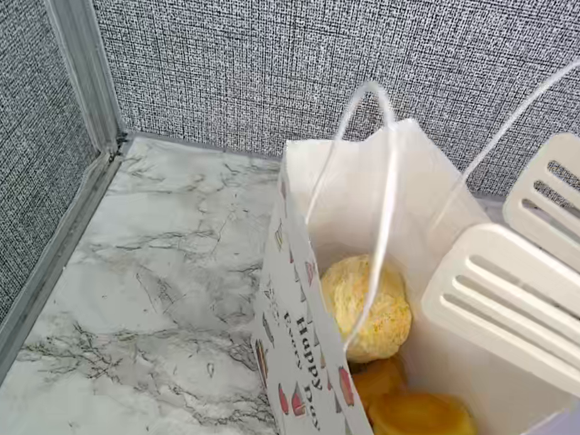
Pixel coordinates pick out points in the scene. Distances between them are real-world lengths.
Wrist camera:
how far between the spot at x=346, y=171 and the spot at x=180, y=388 About 28.8 cm
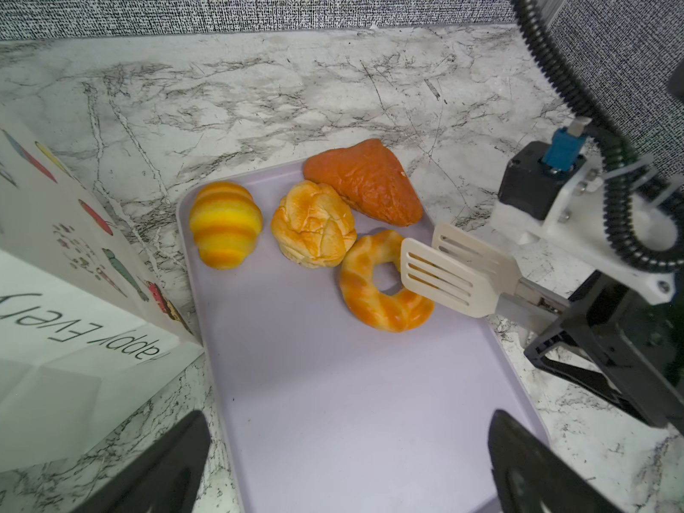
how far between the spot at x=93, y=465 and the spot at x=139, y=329 About 14.3 cm
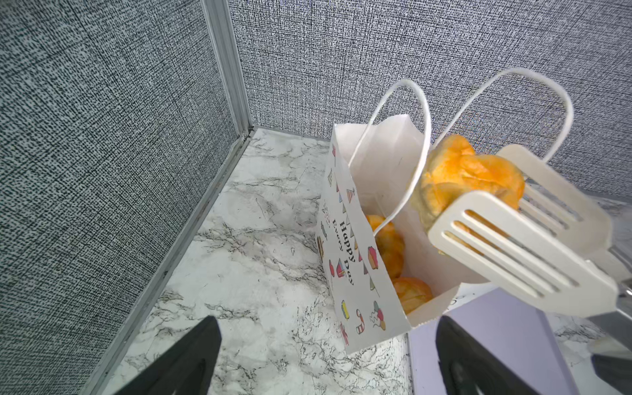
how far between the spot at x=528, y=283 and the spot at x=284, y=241 About 39.5 cm
